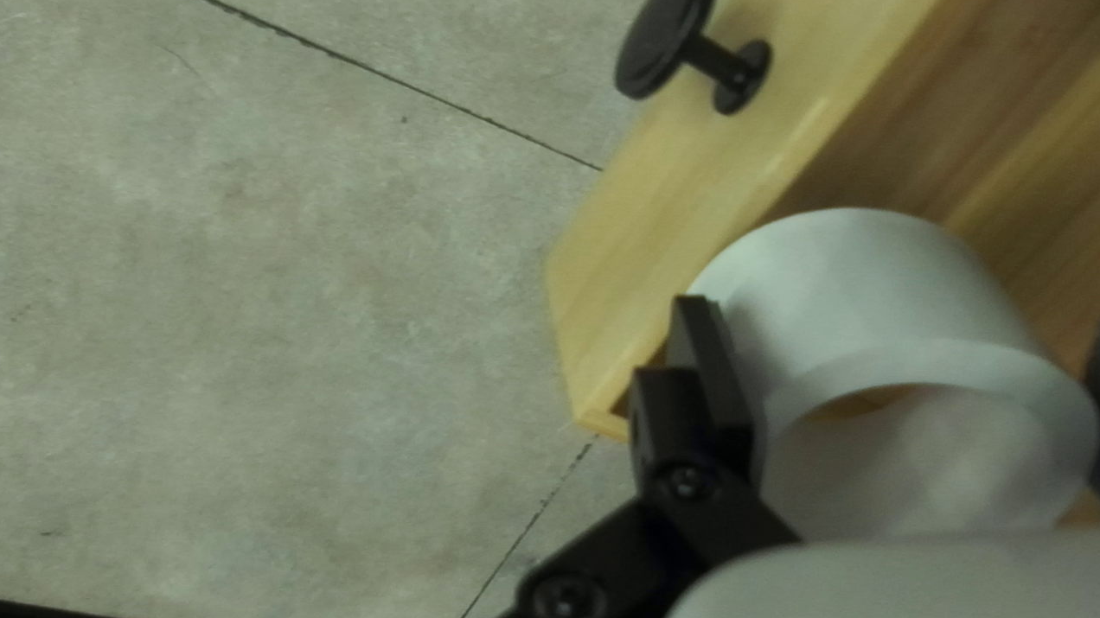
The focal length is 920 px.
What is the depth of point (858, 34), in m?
0.17
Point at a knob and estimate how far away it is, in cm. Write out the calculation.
Position in the image: (665, 44)
Edge pixels: (638, 14), (761, 81)
Span in pixels = √((761 - 638)² + (81 - 14)²) = 140 px
Actual span ≈ 2.9 cm
Depth = focal length × actual span / span in pixels = 920 × 2.9 / 140 = 19.1 cm
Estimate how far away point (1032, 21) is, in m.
0.23
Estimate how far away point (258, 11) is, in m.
0.28
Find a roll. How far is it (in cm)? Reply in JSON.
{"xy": [930, 423], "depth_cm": 17.4}
